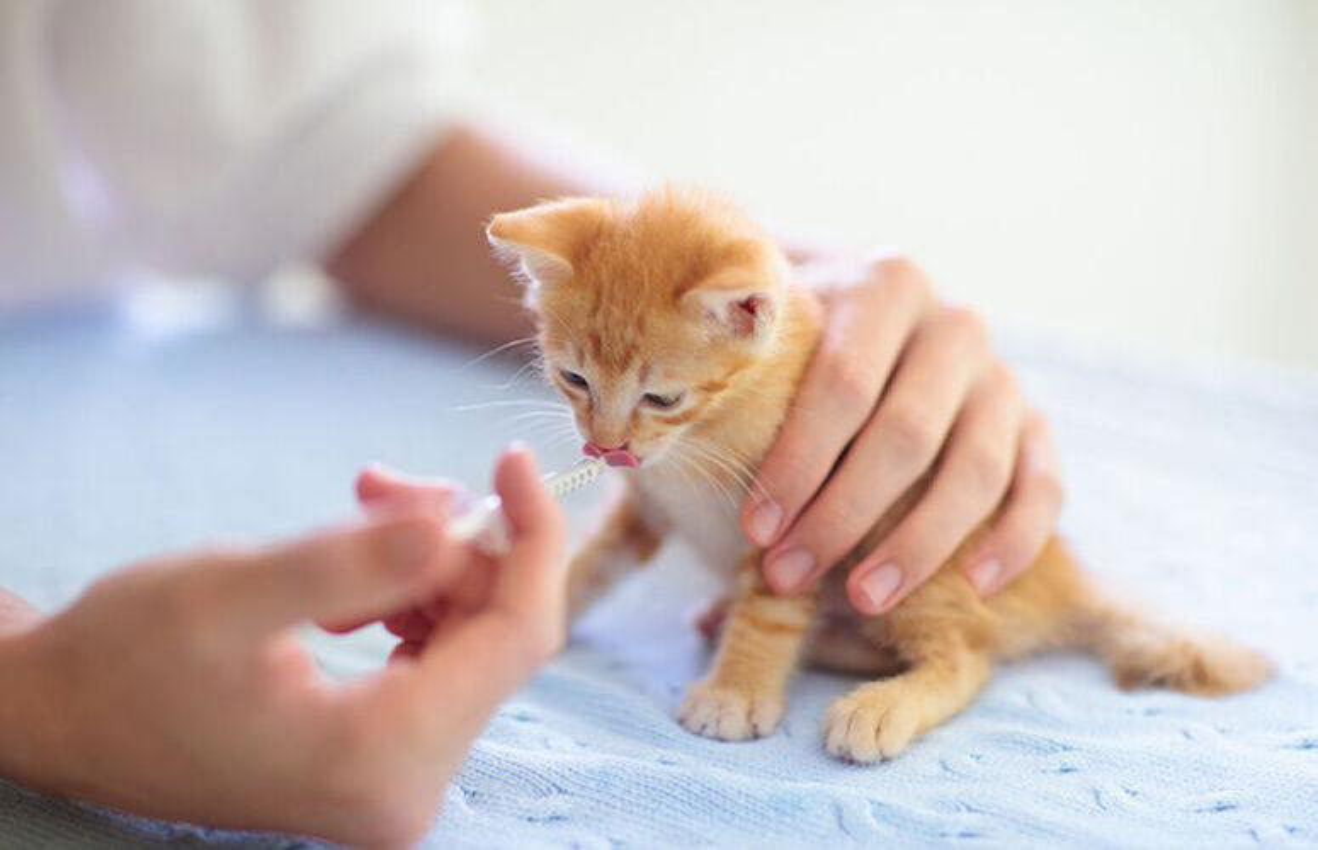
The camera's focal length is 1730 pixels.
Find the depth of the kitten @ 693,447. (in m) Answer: 0.470m
